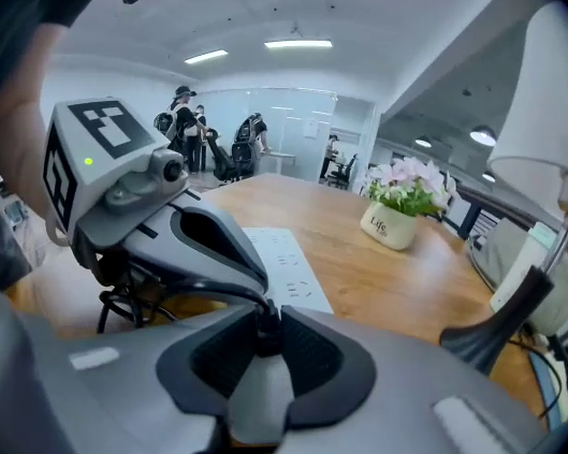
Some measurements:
Estimate the camera's range to the spot at [136, 187].
0.078 m.
Tell me the distance between the camera and the spot at [197, 272].
0.090 m.
Please report how much more distance separates the camera from the spot at [309, 215] than from the spot at [332, 322].
0.323 m.
Need to know the nearer one: the spot at [299, 191] or the spot at [252, 89].
The spot at [299, 191].
I want to know how far the spot at [180, 267] is from the camera.
0.084 m.
